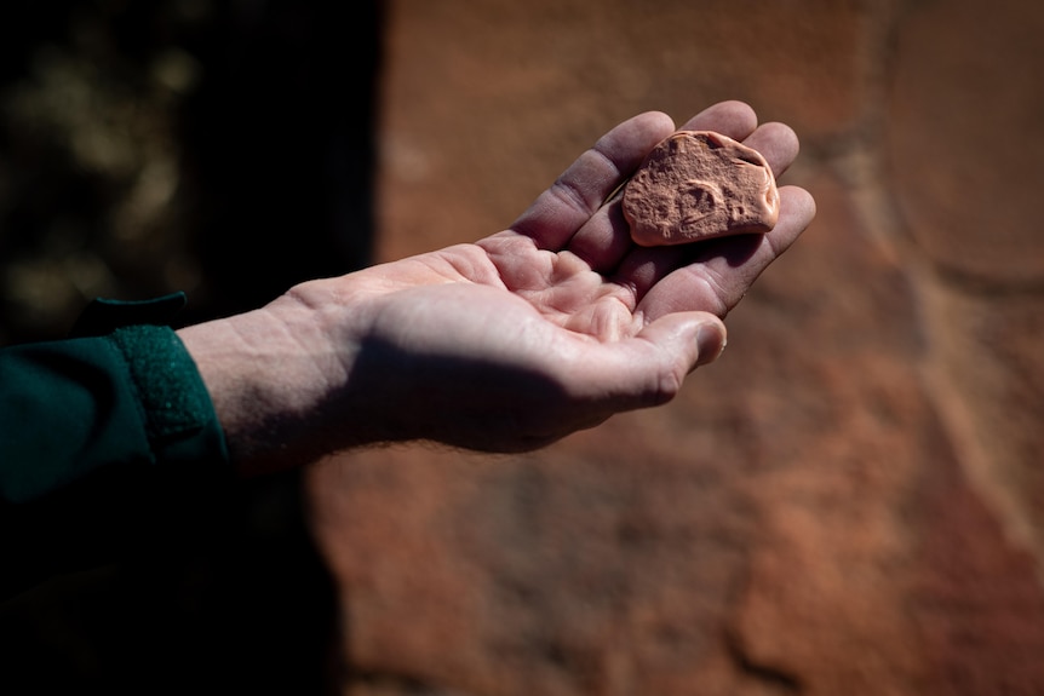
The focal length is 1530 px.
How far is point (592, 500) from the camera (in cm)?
69.3
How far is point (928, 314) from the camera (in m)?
0.70
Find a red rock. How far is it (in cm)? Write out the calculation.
Position in the image: (700, 190)
Endpoints: (623, 201), (774, 180)
Size in pixels = √((774 − 623)² + (201 − 180)²) = 152 px
Actual size ≈ 5.4 cm
Depth = focal length × actual size ÷ size in pixels = 1530 × 5.4 ÷ 152 = 54.4 cm
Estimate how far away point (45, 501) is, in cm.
46.0
